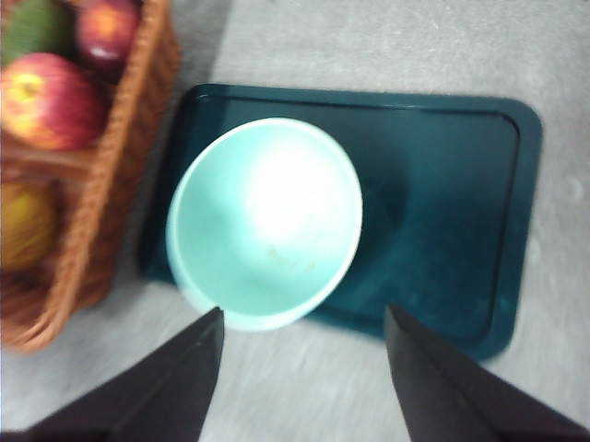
Operator: In a left-to-right mirrored copy of this picture, which half holds the dull orange-brown fruit at (23, 222): left or right?
Robot: right
Operator: From the wrist camera's view, which side of the dull orange-brown fruit at (23, 222) faces away from the gripper: right or left?
Robot: left
Operator: In a top-to-bottom list of what's in the photo, would the dull orange-brown fruit at (23, 222) be placed ahead of the red-yellow apple?
Robot: no
